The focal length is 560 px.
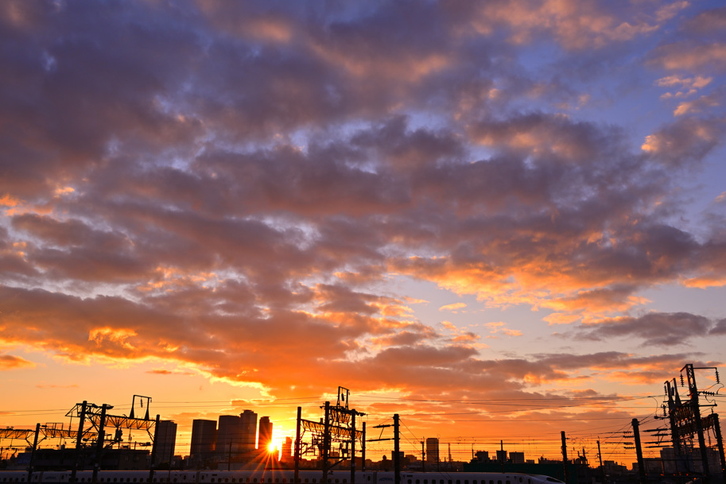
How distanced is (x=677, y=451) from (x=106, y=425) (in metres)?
71.9

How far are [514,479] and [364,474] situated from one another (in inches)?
648

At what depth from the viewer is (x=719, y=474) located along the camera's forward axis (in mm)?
75917

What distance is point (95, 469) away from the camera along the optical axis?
198ft

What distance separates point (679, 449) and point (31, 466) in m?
75.3

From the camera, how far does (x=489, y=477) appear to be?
2372 inches

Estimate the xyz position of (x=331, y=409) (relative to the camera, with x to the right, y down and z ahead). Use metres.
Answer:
(-3.05, 16.30, 54.66)

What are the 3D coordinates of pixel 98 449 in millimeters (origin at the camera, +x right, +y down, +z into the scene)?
(-29781, 23420, 64092)

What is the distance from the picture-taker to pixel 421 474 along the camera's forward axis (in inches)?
2472

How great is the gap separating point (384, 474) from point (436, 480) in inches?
241

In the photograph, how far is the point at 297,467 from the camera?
48358mm

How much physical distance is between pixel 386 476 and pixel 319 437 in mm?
11690

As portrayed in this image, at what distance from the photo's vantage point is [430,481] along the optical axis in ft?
205

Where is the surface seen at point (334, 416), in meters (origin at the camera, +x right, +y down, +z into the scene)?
(-2.81, 17.37, 55.88)

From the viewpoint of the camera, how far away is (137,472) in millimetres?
76709

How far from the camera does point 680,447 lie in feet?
226

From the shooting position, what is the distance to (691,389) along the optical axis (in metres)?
57.3

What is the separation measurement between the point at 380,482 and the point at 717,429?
114ft
